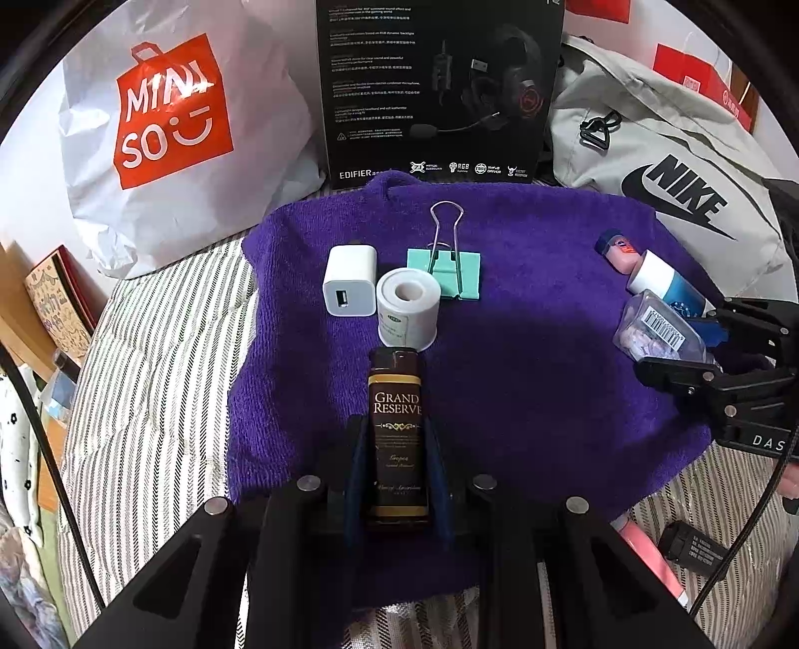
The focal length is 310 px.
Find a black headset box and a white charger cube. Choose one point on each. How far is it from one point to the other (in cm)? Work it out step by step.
Black headset box: pixel (439, 90), depth: about 18.5 cm
White charger cube: pixel (349, 287), depth: about 14.5 cm
Offset in the image plane: about 19.1 cm
Depth offset = 18.5 - 14.5 = 4.0 cm
Straight-line distance = sqrt(offset in the image plane^2 + depth offset^2) = sqrt(19.1^2 + 4.0^2) = 19.5 cm
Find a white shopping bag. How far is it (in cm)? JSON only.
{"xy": [175, 135], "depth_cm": 11.2}
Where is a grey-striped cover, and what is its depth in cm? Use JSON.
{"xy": [150, 399], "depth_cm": 13.9}
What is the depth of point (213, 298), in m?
0.183
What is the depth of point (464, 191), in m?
0.189
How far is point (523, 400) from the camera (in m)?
0.135
